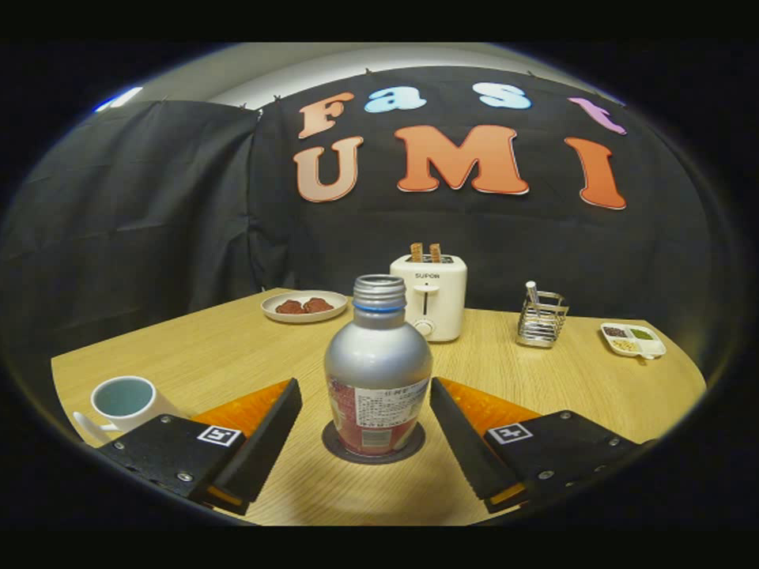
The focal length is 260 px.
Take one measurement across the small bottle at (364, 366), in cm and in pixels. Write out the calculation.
True size ≈ 7.1 cm
Edge pixels: (326, 373), (431, 355)
Apparent size = √((431 − 326)² + (373 − 355)²) = 107 px
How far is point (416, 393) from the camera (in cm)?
16.2
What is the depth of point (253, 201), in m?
1.078
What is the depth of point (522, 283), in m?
0.699
